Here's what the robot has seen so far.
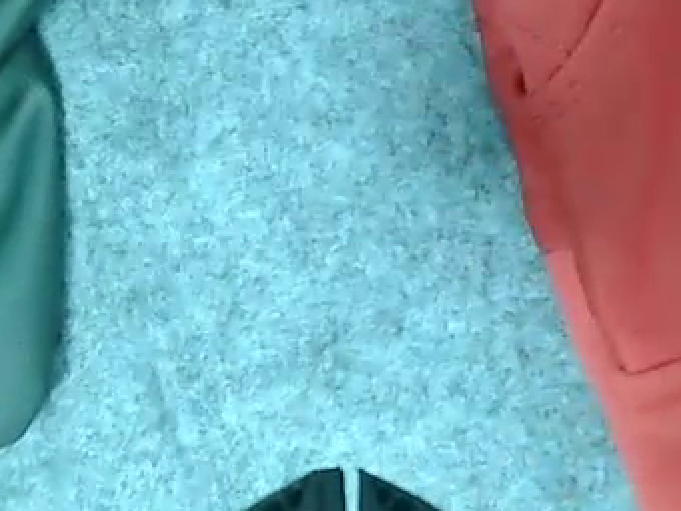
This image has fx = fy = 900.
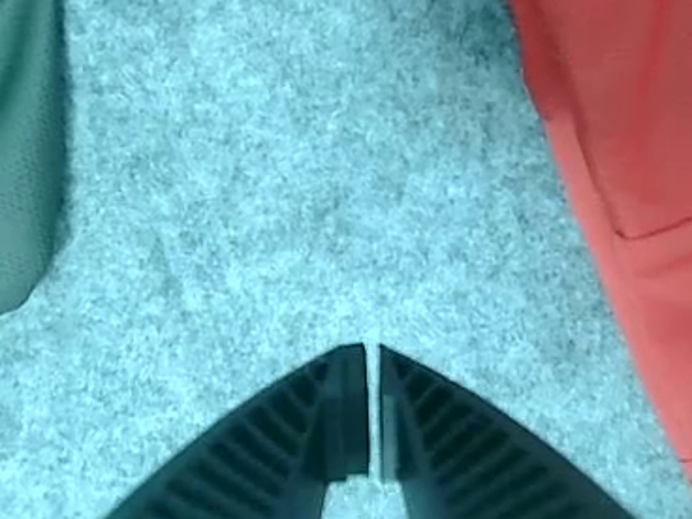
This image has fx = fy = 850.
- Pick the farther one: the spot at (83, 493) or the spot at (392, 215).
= spot at (83, 493)
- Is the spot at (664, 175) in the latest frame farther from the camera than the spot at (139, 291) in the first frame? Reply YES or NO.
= NO.
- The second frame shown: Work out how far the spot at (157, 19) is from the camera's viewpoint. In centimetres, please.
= 19.3
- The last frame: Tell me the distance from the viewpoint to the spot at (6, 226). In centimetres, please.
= 19.4
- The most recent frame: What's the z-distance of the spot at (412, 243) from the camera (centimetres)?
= 19.6
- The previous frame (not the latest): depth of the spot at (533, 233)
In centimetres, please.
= 19.7
